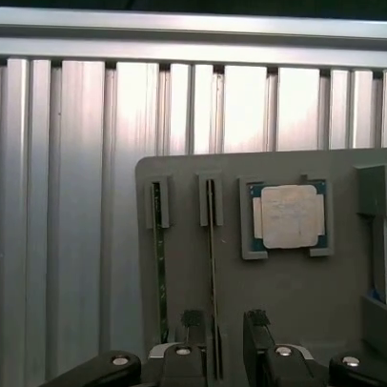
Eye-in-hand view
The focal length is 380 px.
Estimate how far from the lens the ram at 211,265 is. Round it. Looks like 26 centimeters.
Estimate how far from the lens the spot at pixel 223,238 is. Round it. Looks like 27 centimeters.
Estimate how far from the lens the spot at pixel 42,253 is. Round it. Looks like 28 centimeters.
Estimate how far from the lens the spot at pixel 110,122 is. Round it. Looks like 28 centimeters.
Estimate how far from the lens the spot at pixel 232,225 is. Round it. Looks like 27 centimeters.
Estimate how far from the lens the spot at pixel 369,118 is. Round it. Looks like 28 centimeters.
